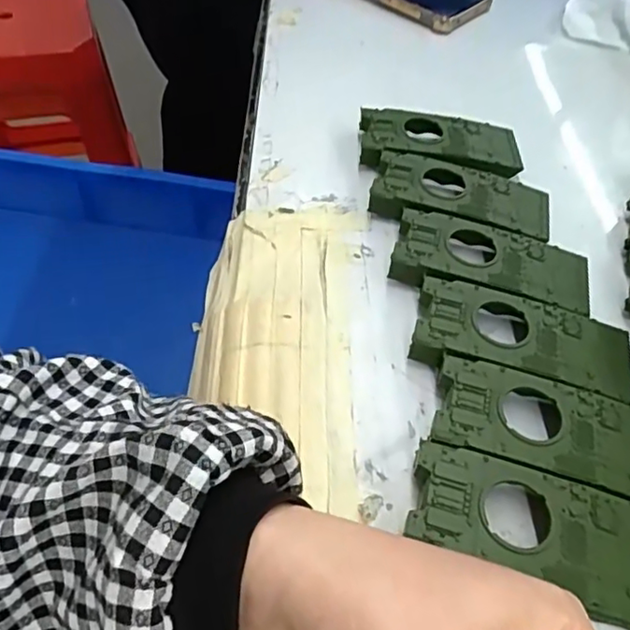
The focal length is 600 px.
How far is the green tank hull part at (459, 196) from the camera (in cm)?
36.0
